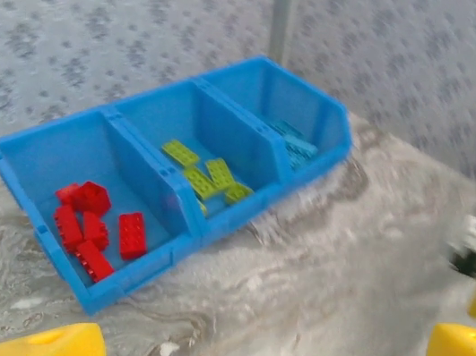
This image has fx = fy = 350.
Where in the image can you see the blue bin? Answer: column 130, row 281
